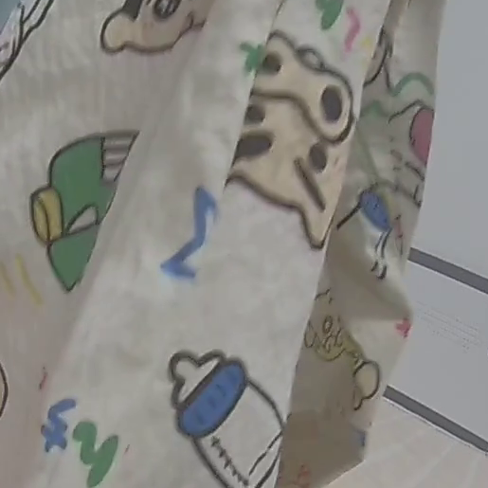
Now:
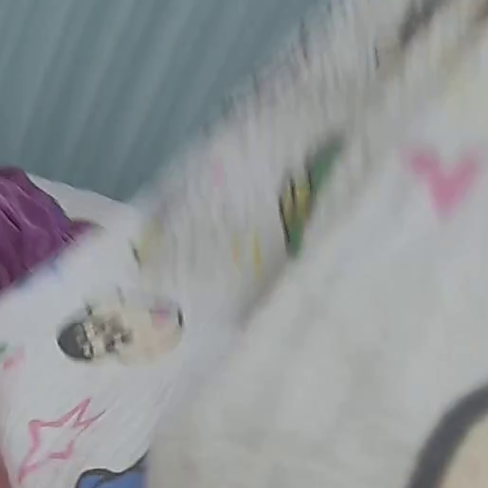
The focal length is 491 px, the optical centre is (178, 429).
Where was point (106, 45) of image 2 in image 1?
out of view
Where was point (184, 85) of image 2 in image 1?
hidden
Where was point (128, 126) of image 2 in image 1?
hidden
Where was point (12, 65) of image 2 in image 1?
out of view
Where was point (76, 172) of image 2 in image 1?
out of view
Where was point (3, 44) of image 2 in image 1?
out of view
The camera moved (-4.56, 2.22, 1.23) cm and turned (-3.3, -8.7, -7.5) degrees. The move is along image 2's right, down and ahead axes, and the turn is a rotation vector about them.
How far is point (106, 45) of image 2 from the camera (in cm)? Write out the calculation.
Same point in image 1: out of view, so can't triangulate
Depth by eye ≈ 126.9 cm
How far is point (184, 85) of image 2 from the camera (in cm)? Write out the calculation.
Same point in image 1: hidden, so can't triangulate
Depth by eye ≈ 149.7 cm
